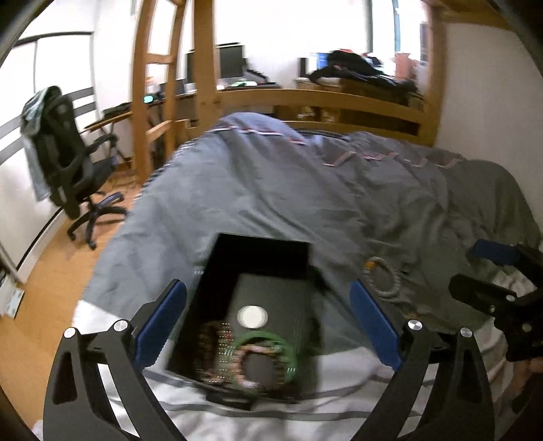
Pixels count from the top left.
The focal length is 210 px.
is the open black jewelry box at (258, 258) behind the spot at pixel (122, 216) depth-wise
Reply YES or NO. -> NO
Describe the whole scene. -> A dark open container with some colourful ring-shaped items inside sits on a surface covered by rumpled grey cloth, with a beaded loop lying nearby. Black gripper fingers reach in from the bottom of the view. Behind them is a room with a wooden frame, an office chair and a monitor.
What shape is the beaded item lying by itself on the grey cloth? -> A ring
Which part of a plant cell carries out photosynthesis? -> Photosynthesis takes place in the chloroplasts.
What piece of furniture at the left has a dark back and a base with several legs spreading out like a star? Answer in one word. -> Chair
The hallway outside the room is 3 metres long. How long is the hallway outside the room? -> The hallway is 3 metres long.
